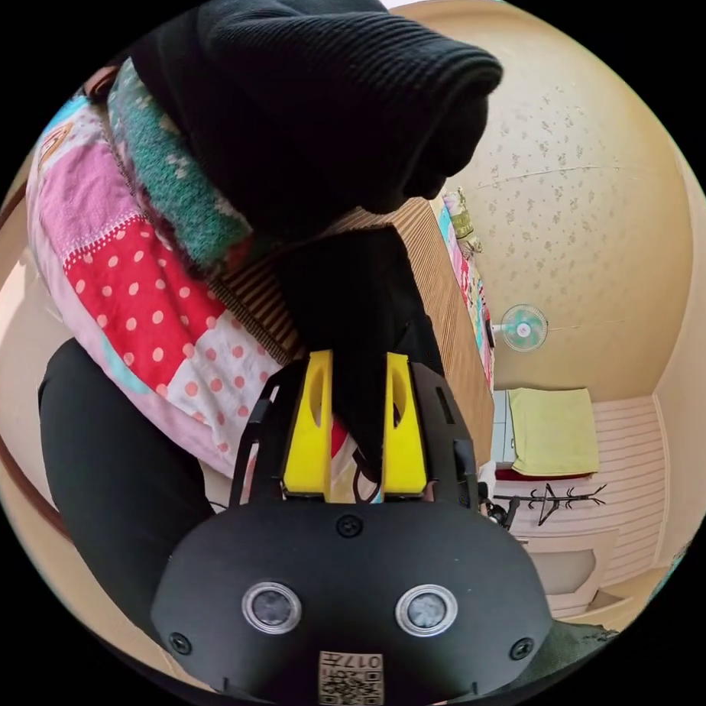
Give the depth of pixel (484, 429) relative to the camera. 106.1 centimeters.
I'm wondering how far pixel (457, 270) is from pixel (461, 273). 8.7 centimeters.
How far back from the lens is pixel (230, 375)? 15.8 centimeters.
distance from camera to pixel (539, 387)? 209.4 centimeters.
